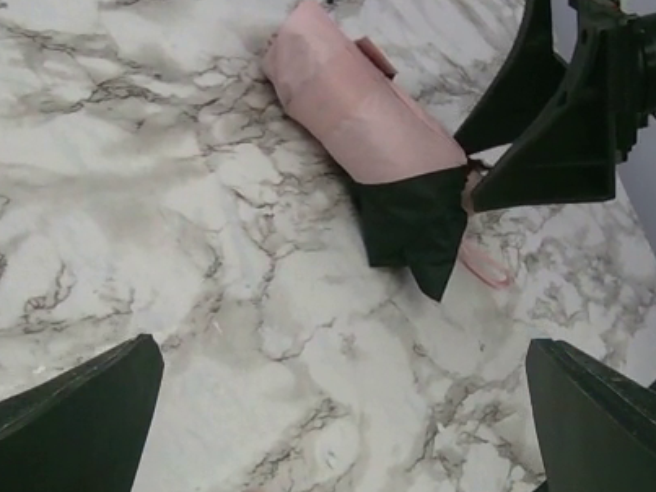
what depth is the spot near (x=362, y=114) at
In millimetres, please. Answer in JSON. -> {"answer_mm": 387}
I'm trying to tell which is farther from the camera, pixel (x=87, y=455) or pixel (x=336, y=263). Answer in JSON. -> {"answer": "pixel (x=336, y=263)"}
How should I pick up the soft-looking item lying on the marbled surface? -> Grip it gently around its body, and take care not to snag the thin loop at its end.
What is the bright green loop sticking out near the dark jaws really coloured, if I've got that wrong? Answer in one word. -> Pink.
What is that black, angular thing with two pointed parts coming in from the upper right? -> It looks like the jaws of another gripper.
